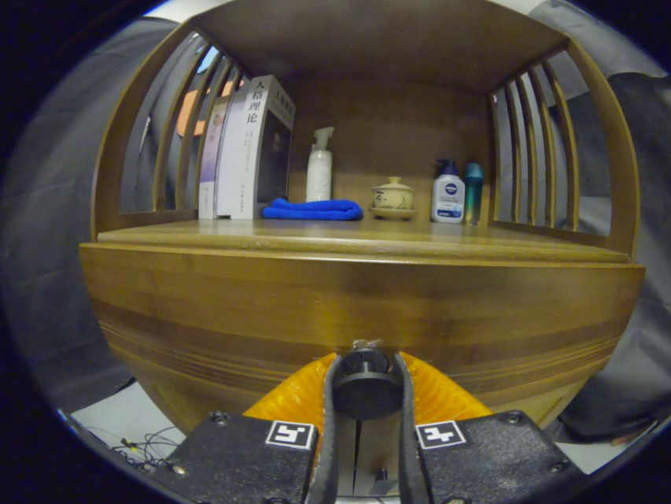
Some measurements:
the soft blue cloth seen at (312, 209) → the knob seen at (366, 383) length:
290 millimeters.
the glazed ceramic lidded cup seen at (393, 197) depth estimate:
395 millimeters.
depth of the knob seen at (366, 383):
100 millimeters.
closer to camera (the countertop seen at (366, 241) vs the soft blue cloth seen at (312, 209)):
The countertop.
